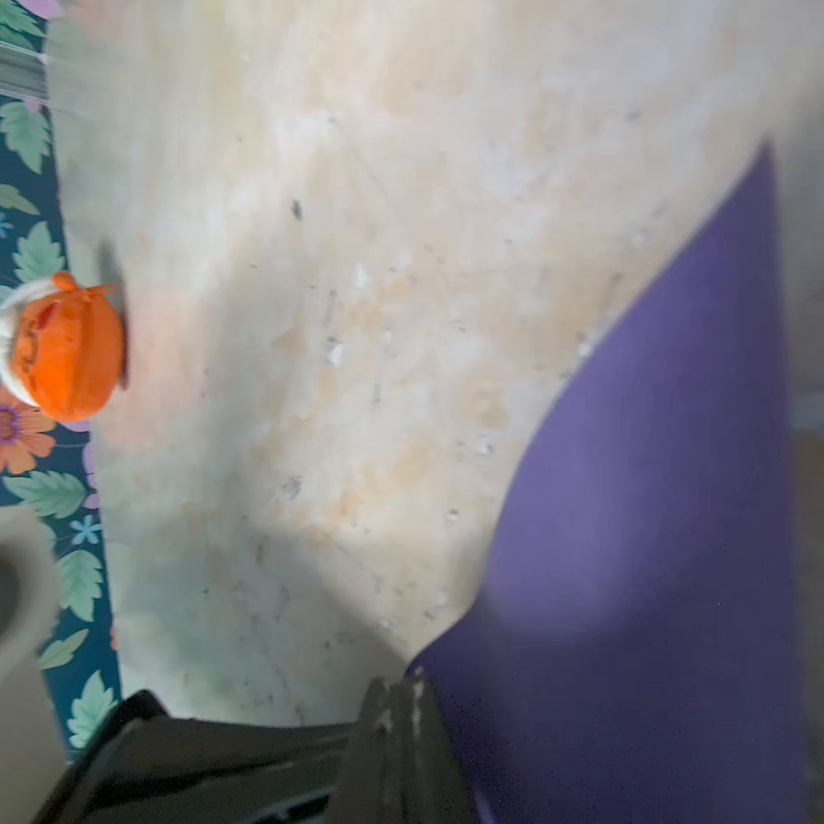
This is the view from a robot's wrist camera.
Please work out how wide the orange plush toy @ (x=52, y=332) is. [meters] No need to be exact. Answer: The width across the orange plush toy @ (x=52, y=332) works out to 0.10 meters.
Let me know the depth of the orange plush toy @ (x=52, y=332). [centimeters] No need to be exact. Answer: From the viewpoint of this photo, the orange plush toy @ (x=52, y=332) is 31 centimeters away.
